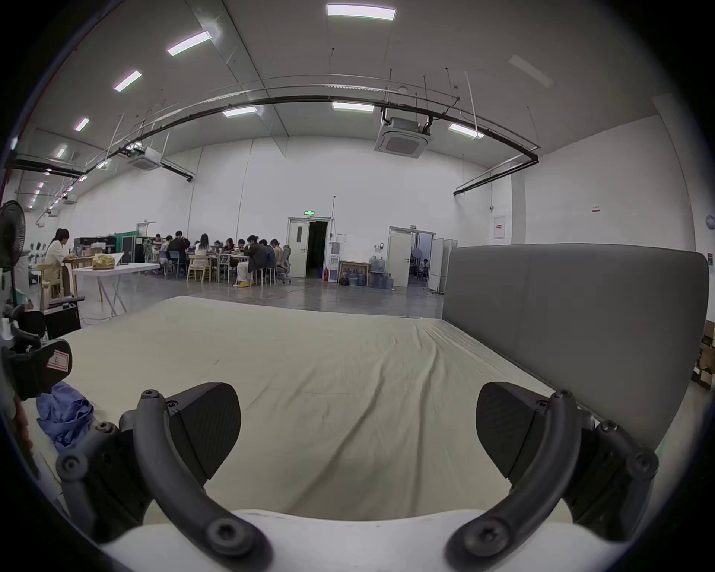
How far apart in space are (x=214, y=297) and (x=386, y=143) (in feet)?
14.66

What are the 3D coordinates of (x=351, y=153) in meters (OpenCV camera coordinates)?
(-0.204, -4.798, 6.709)

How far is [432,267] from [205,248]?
6954 mm

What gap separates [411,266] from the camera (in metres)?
8.12

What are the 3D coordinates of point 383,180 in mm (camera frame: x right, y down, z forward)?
(944, -3804, 6950)

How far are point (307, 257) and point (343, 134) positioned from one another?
4.72 m

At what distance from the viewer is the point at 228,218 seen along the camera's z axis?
6611mm

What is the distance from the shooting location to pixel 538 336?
0.58 m

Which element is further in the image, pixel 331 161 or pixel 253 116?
pixel 331 161

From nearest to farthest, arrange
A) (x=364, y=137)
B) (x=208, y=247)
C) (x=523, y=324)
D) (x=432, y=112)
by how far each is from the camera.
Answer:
(x=523, y=324) < (x=432, y=112) < (x=208, y=247) < (x=364, y=137)

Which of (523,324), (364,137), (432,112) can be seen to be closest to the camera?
(523,324)

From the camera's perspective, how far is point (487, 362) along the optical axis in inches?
28.59

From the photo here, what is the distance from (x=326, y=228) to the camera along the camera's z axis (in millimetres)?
7076

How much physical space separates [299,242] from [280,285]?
87.25 inches

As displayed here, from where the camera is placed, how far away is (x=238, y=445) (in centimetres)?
28.5

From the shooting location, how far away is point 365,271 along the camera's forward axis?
6.92 meters

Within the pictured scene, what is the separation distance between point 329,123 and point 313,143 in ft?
3.64

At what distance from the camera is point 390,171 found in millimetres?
6919

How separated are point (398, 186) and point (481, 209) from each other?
3.61 metres

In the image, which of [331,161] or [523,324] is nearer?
[523,324]

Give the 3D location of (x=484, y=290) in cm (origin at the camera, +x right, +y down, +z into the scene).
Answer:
(65.1, 2.2, 96.4)

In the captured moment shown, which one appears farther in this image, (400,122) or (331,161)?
(331,161)

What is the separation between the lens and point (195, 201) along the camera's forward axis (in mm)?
6320
